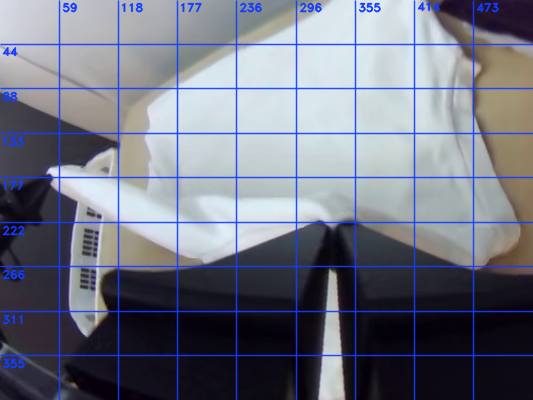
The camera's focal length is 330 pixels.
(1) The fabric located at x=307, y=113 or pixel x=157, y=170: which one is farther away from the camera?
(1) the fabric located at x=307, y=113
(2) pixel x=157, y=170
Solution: 2
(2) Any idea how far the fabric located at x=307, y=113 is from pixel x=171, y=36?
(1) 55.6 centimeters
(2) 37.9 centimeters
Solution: 1
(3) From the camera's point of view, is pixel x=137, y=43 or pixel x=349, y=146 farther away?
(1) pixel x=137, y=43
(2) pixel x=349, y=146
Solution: 1
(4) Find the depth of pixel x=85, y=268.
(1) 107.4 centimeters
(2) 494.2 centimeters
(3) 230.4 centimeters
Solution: 1
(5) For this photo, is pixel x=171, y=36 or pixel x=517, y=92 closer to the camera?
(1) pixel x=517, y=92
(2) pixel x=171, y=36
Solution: 1
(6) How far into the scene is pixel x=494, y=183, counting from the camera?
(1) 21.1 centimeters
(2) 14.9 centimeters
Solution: 1
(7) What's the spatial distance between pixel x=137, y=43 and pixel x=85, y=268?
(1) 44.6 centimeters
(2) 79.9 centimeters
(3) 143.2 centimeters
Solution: 2
